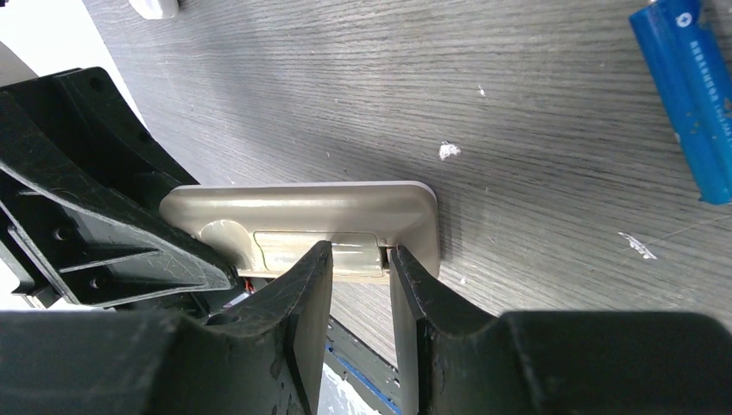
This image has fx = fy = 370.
> which one closer to camera, the spot at pixel (385, 157) or the spot at pixel (505, 149)?
1: the spot at pixel (505, 149)
2: the spot at pixel (385, 157)
1
> which one closer to camera, the spot at pixel (385, 235) or the spot at pixel (92, 70)?
1: the spot at pixel (92, 70)
2: the spot at pixel (385, 235)
2
> which one closer to camera, the spot at pixel (277, 350) or the spot at pixel (302, 38)?
1: the spot at pixel (277, 350)
2: the spot at pixel (302, 38)
1
> What's the range from the camera to the spot at pixel (313, 366)?
1: 15 cm
2: 10 cm
3: 24 cm
4: 6 cm
2
> Measure the straight-line distance from the spot at pixel (385, 235) to the spot at pixel (92, 70).
1: 29 cm
2: 9 cm
3: 17 cm
3
> Distance of the spot at pixel (277, 350) relative to the spot at pixel (385, 157)?
1: 61 cm
2: 35 cm
3: 20 cm
4: 12 cm
4
